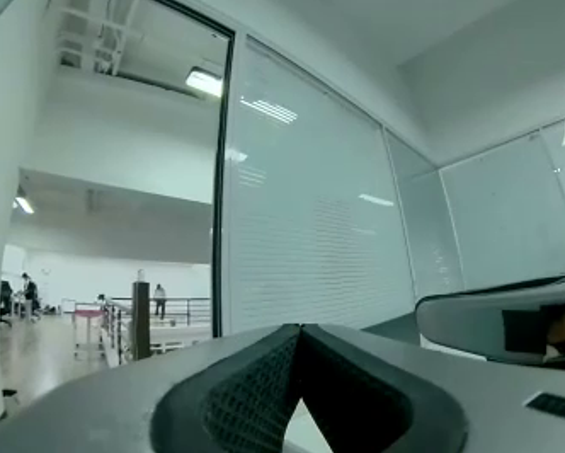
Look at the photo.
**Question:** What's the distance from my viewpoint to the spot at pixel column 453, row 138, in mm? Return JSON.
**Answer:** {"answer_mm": 2330}

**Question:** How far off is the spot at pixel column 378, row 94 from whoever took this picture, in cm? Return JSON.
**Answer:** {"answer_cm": 186.5}

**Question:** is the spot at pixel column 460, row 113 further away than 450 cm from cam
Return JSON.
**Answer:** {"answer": false}

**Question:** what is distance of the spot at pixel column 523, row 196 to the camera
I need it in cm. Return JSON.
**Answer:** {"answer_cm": 184.7}

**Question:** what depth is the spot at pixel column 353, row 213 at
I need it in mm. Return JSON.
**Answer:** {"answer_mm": 1273}

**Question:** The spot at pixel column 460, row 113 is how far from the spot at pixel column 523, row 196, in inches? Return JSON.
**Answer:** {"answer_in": 42.9}

